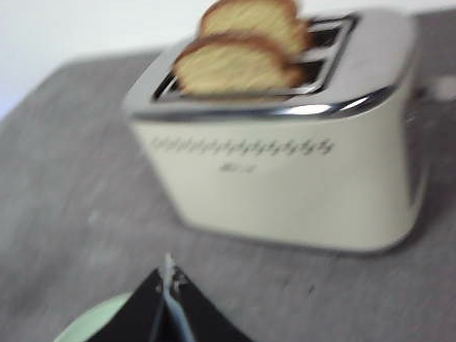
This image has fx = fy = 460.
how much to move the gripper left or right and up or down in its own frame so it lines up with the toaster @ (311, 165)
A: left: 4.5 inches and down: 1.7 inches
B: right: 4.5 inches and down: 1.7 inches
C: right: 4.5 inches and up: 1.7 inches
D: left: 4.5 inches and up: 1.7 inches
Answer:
B
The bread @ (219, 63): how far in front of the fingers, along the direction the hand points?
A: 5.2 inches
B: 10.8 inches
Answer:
B
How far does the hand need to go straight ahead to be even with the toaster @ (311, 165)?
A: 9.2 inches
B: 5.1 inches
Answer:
A
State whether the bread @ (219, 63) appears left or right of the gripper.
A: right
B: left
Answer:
A
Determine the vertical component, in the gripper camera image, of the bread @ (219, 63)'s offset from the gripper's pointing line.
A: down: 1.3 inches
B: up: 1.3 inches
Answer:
B
